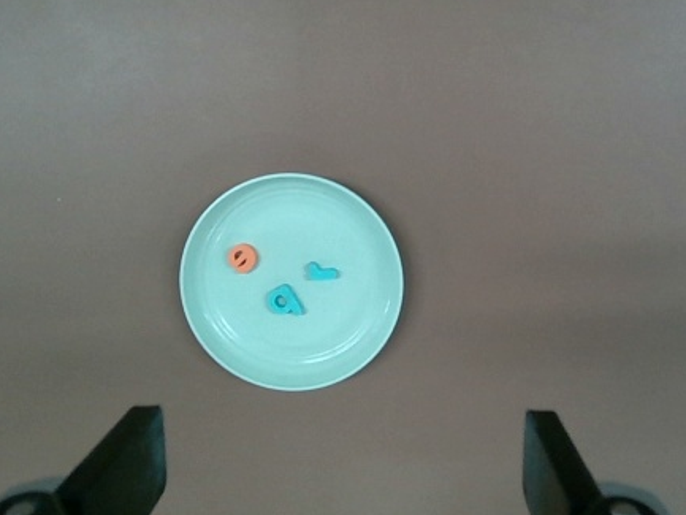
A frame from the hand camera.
Compute the depth of the green plate at pixel (x=221, y=325) in camera coordinates. Give it in mm. Number only.
Answer: 564
On which side, left or right, of the fingers is the green plate at pixel (x=221, y=325)?
Answer: left
